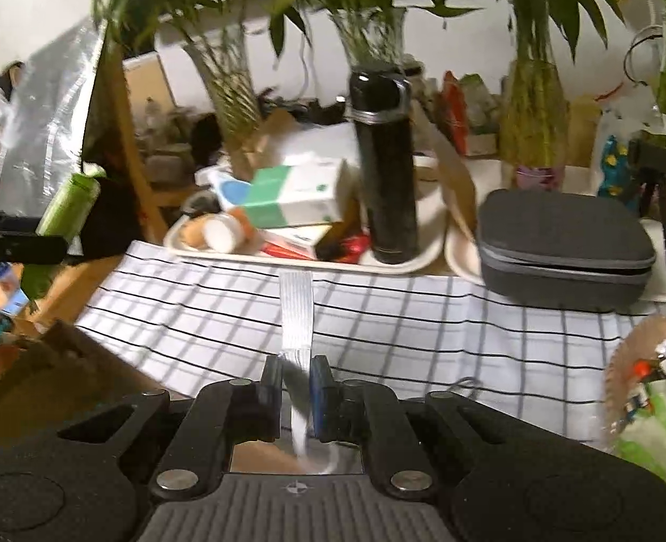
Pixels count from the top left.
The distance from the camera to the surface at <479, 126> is 31.1 in.
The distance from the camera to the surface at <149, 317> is 20.2 in.
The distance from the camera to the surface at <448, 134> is 32.8 in.
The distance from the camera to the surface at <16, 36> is 44.6 in.
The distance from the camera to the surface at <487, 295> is 17.3 in.
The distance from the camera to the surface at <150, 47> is 29.2 in.
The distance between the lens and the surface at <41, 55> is 28.8 in.
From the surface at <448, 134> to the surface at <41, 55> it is 41.9 in.
